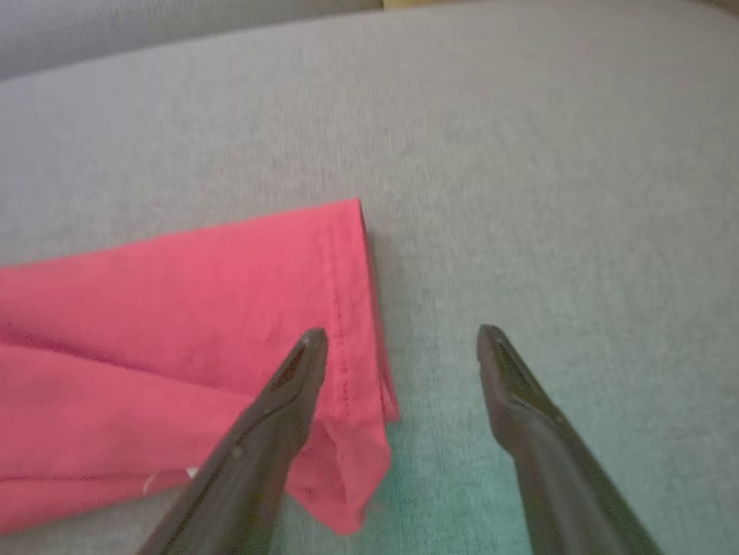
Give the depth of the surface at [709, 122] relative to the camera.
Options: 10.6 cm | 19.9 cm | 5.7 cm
19.9 cm

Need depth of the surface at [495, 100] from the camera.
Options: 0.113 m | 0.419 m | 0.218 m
0.218 m

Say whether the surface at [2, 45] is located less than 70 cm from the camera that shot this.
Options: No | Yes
Yes

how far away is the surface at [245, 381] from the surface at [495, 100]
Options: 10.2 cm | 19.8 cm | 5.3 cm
19.8 cm

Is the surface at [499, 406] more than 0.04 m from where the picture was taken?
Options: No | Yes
Yes

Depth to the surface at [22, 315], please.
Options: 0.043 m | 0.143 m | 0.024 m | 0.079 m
0.143 m

